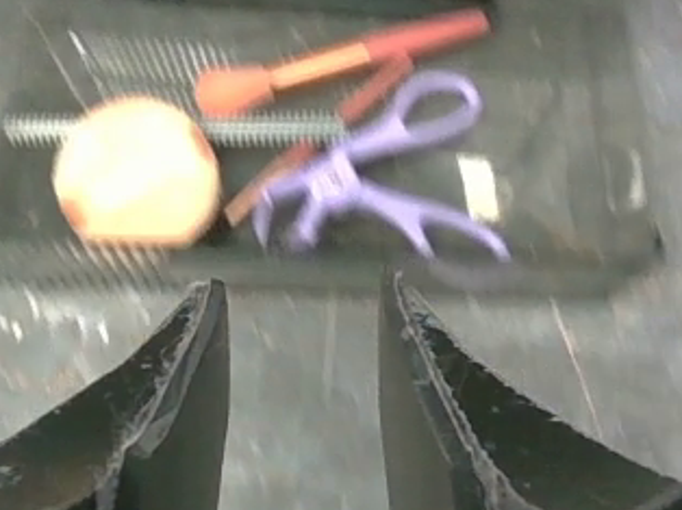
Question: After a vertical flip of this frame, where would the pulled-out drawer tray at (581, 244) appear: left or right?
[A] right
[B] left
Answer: [A] right

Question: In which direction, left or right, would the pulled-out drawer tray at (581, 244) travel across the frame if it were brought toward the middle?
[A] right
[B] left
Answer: [B] left

